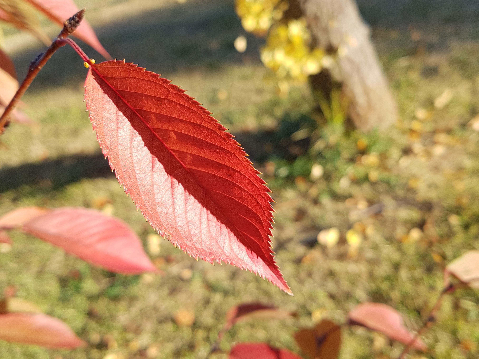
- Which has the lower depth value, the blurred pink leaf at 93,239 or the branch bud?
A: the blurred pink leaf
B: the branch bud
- B
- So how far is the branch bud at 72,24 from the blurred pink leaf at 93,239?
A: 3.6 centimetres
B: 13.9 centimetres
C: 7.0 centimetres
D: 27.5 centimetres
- B
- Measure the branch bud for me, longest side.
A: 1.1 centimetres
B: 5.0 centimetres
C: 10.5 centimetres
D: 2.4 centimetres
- A
